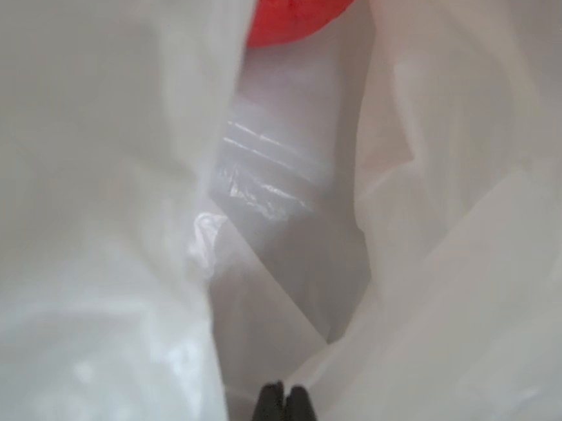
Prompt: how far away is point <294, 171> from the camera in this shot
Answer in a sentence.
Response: I'd say 14.7 cm.

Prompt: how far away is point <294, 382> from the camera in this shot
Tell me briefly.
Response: Somewhere near 13.1 cm.

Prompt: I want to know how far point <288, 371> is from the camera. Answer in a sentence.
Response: Point <288, 371> sits about 13.6 cm away.

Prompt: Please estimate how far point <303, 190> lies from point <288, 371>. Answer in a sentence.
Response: It comes to 5.3 cm.

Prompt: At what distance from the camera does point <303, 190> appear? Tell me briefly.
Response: Looks like 14.7 cm.

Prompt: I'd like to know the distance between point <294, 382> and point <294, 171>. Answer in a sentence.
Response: It's about 6.1 cm.

